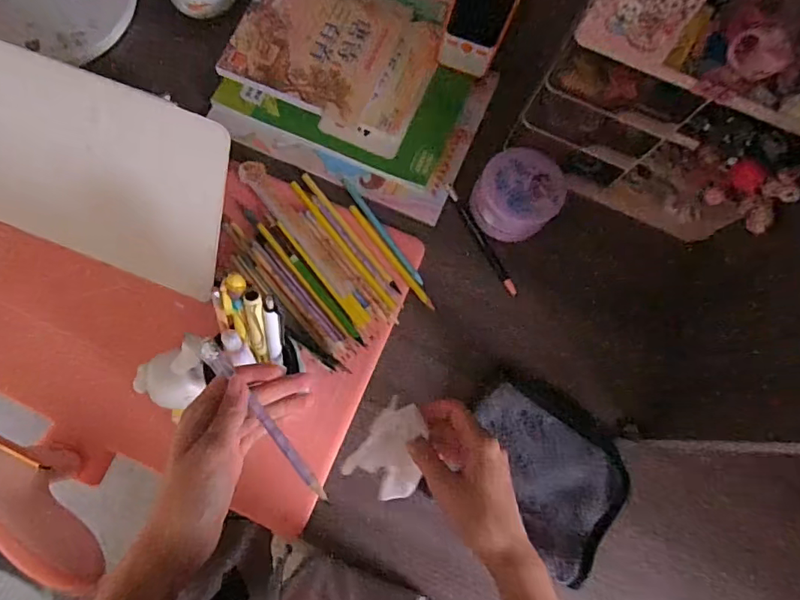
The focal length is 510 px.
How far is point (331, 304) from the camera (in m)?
0.509
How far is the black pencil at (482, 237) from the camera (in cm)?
55.4
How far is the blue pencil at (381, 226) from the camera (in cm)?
54.7
